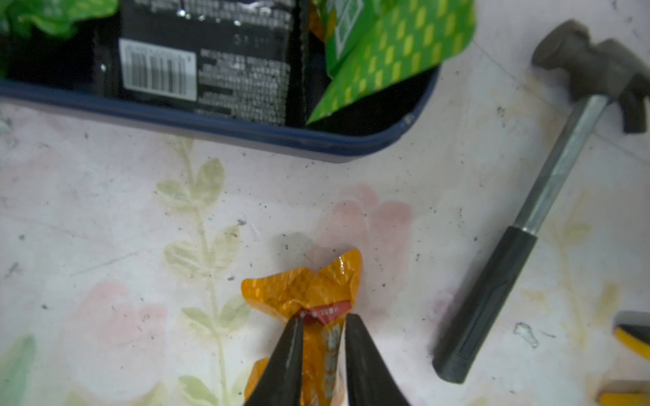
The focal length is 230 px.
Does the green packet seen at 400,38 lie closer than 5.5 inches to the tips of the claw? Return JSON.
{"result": true}

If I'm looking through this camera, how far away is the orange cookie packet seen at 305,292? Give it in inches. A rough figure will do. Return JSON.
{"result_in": 4}

